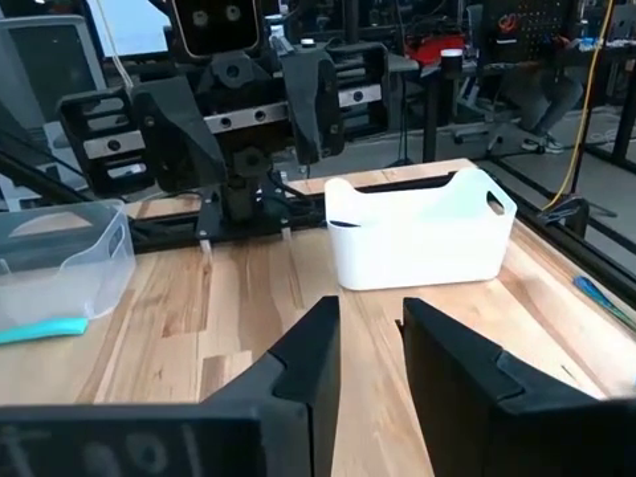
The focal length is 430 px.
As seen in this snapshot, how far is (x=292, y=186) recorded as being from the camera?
0.704 metres

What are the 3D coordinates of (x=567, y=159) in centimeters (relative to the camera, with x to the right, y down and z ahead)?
(172.1, -54.3, 286.8)

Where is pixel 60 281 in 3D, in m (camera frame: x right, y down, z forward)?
(-0.256, 0.043, 0.436)

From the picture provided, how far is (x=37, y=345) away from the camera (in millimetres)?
434

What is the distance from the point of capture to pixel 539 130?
297.7 centimetres

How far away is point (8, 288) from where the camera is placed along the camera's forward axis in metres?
0.427

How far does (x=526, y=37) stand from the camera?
194.5cm

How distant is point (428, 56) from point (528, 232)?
6.506ft

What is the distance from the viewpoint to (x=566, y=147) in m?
2.976

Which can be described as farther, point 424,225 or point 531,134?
point 531,134

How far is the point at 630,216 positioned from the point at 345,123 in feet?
8.183

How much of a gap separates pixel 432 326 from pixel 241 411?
57 mm

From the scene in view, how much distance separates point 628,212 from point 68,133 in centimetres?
267.7

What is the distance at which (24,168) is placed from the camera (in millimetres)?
508

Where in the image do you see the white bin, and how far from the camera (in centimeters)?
[419,232], 42.1 centimeters

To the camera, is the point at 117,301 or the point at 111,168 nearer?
the point at 111,168

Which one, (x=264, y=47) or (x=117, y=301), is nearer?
(x=264, y=47)

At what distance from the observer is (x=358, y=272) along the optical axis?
1.471 feet
